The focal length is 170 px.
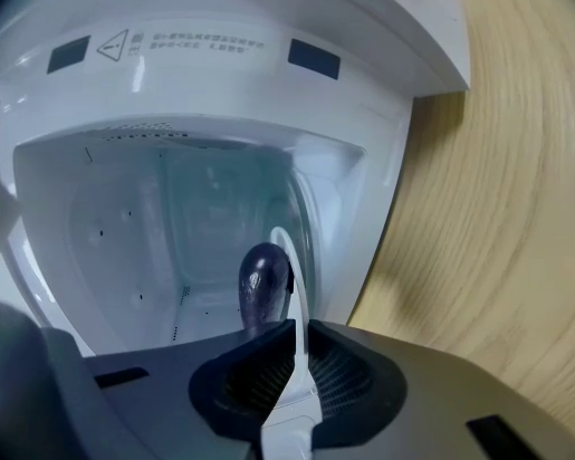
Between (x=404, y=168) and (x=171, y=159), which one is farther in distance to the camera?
(x=171, y=159)

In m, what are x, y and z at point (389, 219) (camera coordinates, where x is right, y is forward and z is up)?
(0.079, 0.119, 0.009)

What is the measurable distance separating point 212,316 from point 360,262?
0.305 meters

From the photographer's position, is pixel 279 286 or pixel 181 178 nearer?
pixel 279 286

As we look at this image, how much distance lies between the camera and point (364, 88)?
0.205ft

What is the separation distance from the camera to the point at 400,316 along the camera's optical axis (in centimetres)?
10.6

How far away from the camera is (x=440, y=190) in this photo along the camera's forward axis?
80 mm

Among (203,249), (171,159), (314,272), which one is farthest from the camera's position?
(203,249)

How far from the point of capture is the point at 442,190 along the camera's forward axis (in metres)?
0.078

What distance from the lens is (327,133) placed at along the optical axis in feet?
0.225

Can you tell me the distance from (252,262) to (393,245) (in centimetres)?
11.0

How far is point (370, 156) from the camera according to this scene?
7.9 centimetres

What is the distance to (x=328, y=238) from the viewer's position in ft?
0.389

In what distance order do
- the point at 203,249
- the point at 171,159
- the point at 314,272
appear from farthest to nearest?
the point at 203,249, the point at 171,159, the point at 314,272

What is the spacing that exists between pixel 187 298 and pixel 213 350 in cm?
31.5

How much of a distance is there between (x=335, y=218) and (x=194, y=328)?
0.307 meters

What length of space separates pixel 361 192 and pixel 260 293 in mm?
101

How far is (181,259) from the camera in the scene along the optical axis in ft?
0.997

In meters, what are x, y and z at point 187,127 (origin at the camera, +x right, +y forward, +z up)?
(-0.052, 0.073, 0.052)

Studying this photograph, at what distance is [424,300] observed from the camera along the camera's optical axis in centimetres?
8.9

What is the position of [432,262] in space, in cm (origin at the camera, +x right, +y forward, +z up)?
(9.3, 8.6, -2.1)

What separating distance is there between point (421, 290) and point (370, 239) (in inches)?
2.07

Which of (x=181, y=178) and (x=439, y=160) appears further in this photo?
(x=181, y=178)
